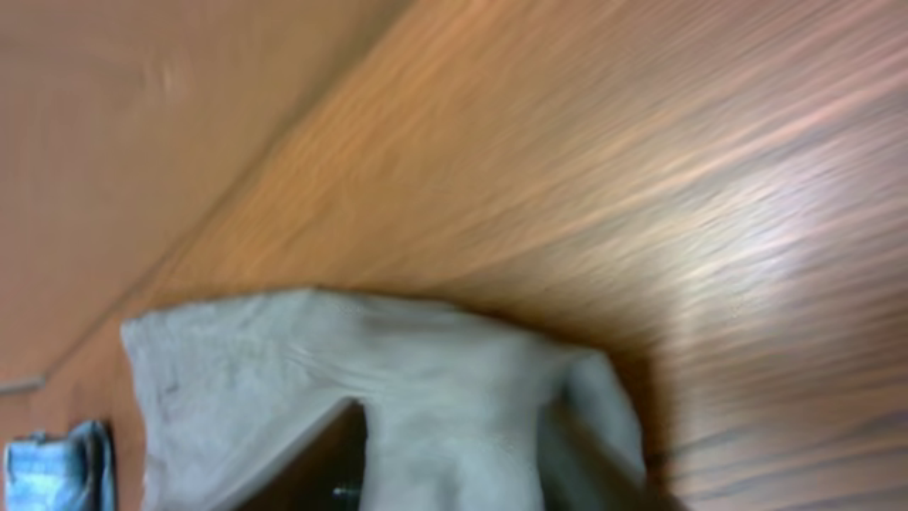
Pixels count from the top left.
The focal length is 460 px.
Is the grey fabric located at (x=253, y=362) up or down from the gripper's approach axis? Down
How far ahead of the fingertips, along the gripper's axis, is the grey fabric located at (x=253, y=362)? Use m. Approx. 0.216 meters
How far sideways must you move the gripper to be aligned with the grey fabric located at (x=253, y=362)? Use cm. 15.4 centimeters to the left
